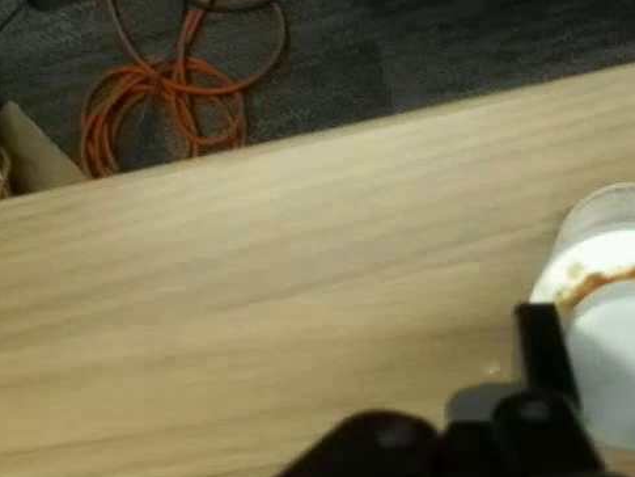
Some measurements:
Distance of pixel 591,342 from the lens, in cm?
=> about 15.7 cm
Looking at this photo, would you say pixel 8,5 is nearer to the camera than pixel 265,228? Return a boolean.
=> false
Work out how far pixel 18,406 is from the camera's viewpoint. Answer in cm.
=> about 30.7 cm
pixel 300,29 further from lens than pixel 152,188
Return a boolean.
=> true
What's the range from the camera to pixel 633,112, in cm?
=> about 25.3 cm
